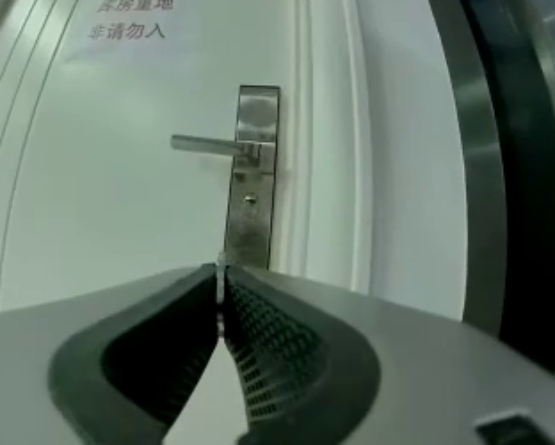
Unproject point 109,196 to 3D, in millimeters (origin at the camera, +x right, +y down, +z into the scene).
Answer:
(-282, -31, 401)

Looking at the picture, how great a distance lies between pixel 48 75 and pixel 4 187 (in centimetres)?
26.2

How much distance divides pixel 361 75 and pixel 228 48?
0.248 m

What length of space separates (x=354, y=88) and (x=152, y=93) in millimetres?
354

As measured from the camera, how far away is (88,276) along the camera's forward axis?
15.67 inches

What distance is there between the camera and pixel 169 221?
0.413 metres

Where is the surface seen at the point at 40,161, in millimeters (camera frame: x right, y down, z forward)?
(-451, -90, 383)

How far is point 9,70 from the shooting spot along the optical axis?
0.364m

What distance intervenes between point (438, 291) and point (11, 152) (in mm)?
826

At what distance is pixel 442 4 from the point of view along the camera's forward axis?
1.347 feet

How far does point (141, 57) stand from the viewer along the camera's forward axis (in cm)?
40.3

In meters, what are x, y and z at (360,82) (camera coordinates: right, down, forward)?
(0.139, -0.211, 0.386)

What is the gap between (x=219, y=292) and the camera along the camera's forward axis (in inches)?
4.32

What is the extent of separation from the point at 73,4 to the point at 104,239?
578 millimetres

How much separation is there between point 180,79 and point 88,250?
0.349 m

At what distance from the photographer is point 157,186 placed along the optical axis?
1.344 ft

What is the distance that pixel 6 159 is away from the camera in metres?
0.373

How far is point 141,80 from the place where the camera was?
40.4cm
